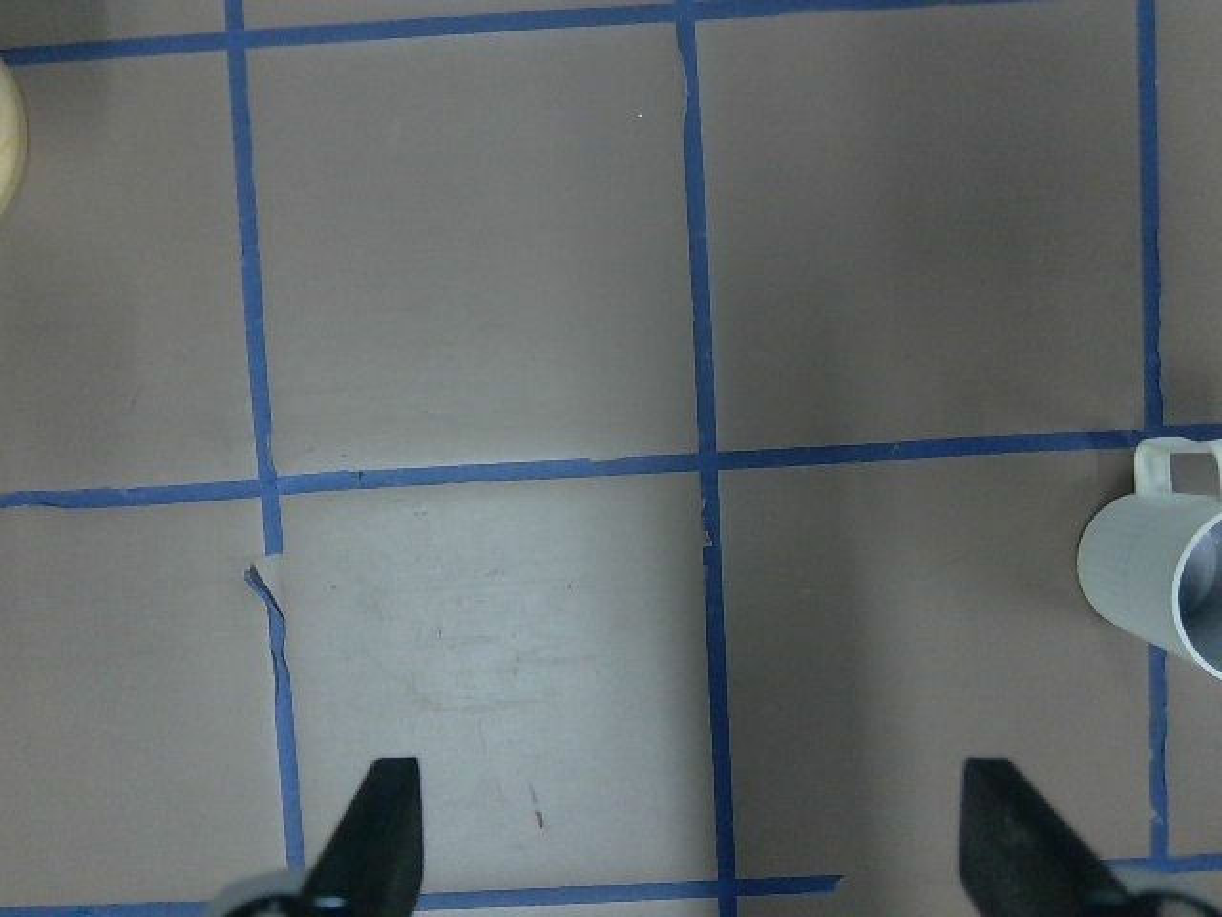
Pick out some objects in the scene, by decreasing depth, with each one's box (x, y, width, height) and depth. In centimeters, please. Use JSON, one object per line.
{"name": "cream plate", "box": [0, 65, 27, 147], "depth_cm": 45.5}
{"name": "white mug", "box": [1077, 437, 145, 241], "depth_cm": 40.9}

